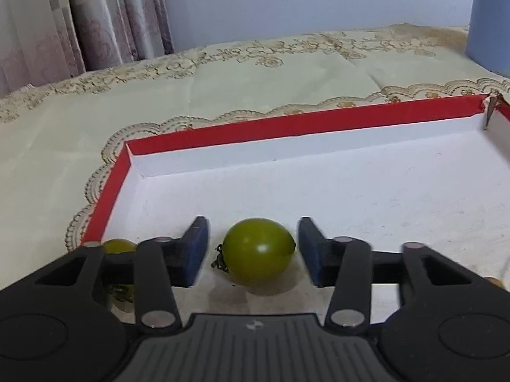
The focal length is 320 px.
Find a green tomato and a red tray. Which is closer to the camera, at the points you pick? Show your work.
Green tomato: pixel (257, 256), depth ≈ 13.1 cm
Red tray: pixel (299, 121), depth ≈ 23.3 cm
Depths: 13.1 < 23.3
Closer to the camera: green tomato
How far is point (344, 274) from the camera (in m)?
0.079
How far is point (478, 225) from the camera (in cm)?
16.7
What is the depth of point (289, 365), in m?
0.047
